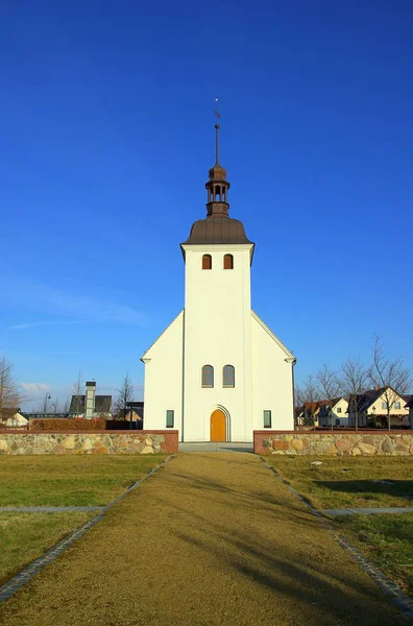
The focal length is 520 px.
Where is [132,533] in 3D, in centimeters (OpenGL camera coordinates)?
(-113, -338, -789)

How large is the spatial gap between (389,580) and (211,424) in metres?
27.0

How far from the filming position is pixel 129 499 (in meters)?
10.9

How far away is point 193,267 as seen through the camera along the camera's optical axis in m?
35.1

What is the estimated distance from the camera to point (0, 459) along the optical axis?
20828 mm

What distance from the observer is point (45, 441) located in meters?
22.7

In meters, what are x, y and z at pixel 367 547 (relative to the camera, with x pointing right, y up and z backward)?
(2.24, -3.25, -7.15)

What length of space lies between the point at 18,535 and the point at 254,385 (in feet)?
86.8

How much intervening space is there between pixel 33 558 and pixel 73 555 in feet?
1.58

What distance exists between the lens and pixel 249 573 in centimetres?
595

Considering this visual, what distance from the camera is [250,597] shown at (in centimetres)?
518

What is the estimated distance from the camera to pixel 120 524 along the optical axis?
8484 millimetres

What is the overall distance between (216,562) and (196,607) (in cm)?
149

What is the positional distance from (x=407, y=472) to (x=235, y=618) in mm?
13105

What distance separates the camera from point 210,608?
4.89 meters

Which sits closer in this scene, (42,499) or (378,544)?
(378,544)

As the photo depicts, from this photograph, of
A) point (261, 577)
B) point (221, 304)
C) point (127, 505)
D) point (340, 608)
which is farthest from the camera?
point (221, 304)

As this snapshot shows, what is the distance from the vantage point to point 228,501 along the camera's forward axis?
10.9 meters

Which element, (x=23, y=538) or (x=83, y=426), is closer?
(x=23, y=538)

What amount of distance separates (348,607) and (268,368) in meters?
28.8

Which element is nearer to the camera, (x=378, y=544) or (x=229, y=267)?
(x=378, y=544)

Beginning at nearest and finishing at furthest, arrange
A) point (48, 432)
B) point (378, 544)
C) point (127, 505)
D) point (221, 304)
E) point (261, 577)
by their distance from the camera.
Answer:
point (261, 577) < point (378, 544) < point (127, 505) < point (48, 432) < point (221, 304)

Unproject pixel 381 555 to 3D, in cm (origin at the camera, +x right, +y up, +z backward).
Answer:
(227, -316, -671)
